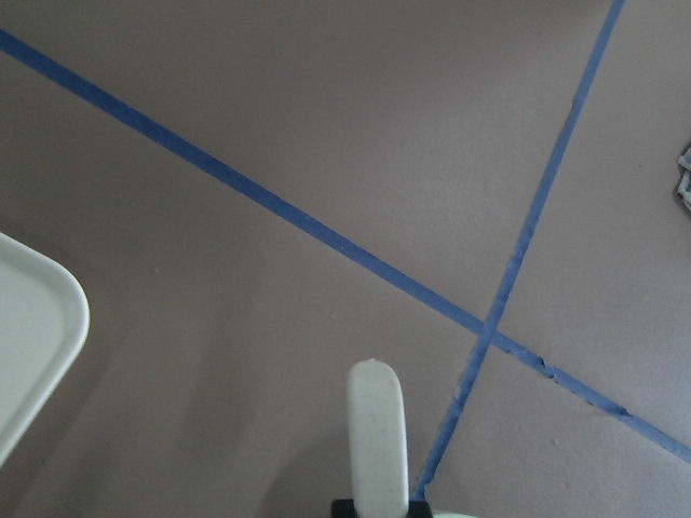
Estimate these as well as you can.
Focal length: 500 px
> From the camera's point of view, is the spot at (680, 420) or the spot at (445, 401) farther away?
The spot at (680, 420) lies farther out.
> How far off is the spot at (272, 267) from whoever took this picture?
Close to 28.9cm.
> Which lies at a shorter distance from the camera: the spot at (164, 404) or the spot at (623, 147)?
The spot at (164, 404), by the look of it.
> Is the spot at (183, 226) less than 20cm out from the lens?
No.
